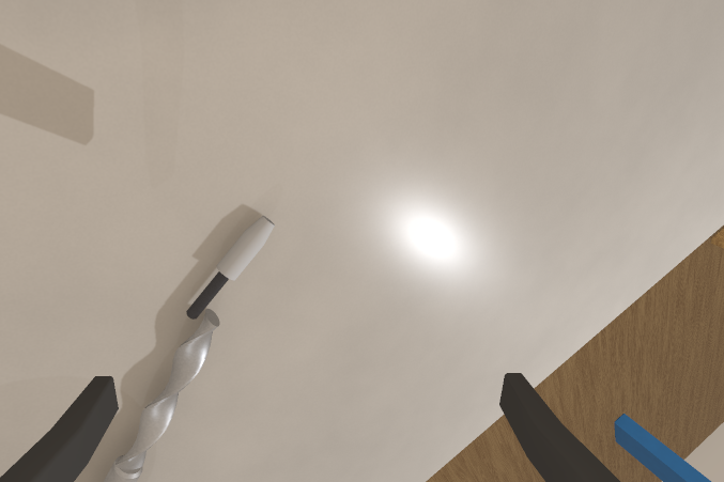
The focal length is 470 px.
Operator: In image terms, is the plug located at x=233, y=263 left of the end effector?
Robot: yes
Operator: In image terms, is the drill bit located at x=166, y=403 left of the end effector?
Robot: yes
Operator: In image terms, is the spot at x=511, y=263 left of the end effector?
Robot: no
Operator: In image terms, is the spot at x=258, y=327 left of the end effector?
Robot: yes
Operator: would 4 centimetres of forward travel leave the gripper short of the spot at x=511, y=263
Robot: yes
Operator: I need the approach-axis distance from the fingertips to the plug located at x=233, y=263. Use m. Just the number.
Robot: 0.034
